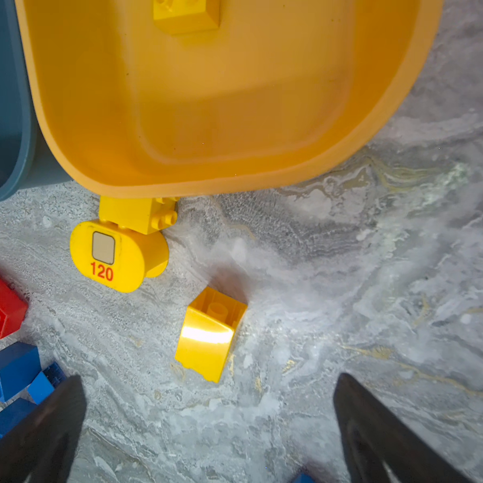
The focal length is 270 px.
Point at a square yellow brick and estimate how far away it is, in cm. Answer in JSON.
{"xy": [214, 312], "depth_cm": 16.7}
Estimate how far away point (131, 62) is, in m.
0.178
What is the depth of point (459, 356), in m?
0.144
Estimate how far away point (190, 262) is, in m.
0.195
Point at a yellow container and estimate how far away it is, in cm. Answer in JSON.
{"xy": [241, 106], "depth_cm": 15.9}
